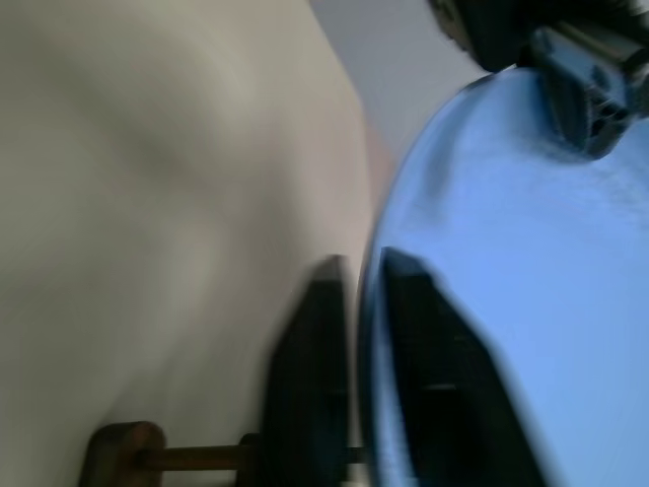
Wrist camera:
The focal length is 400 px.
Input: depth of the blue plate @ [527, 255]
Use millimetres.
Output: 132 mm.
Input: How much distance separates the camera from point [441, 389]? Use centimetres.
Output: 6.3 cm.
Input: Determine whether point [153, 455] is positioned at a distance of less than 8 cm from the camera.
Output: No.
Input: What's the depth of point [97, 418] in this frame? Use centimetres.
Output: 16.6 cm.
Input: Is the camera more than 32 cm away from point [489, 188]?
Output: No.
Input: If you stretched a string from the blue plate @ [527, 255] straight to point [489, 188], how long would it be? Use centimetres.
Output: 2.6 cm.
